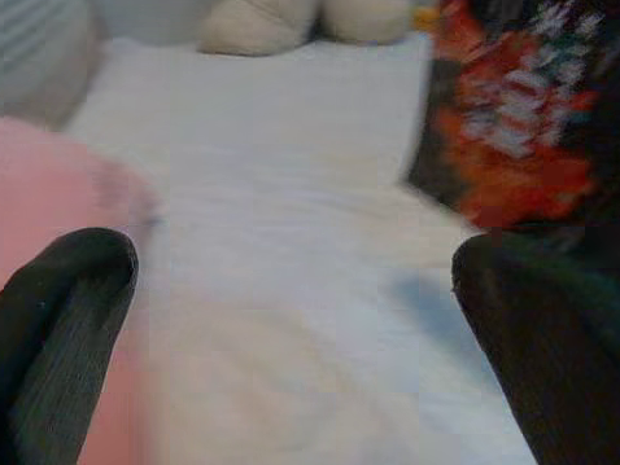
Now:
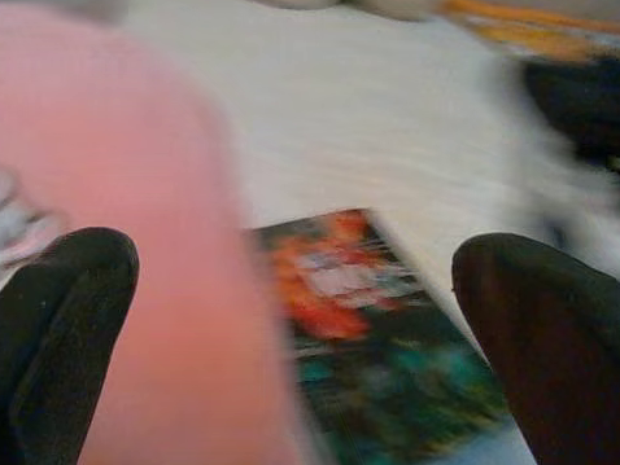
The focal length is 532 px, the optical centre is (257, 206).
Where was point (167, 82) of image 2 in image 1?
[39, 160]
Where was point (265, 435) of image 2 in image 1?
out of view
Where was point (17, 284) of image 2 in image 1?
on the gripper
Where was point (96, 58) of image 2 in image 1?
out of view
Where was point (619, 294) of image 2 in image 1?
on the gripper
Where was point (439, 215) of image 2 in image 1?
[394, 239]
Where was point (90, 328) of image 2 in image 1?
on the gripper
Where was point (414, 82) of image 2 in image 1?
[382, 103]
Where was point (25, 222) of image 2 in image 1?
out of view
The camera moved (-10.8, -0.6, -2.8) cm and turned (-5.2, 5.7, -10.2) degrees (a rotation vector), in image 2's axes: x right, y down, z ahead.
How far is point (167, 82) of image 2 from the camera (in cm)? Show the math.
In image 1: (39, 160)
Lens distortion: small
Without the rotation = (39, 160) rotated by (5.2, -5.7, 10.2) degrees = (-12, 62)
Shift in x = -12 - 167 = -179 px
Pixels from centre = -12 - 257 = -269 px
Depth = (focal length * move right - pixels from centre * move ahead) / shift = (532 * (-10.8) - (-269) * (-2.8)) / (-179) = (-5745.6 - 753.2) / (-179) = -6498.8 / (-179) = 36.3 cm
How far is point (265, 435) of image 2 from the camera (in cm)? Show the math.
In image 1: out of view, so can't triangulate
Depth ≈ 22.6 cm
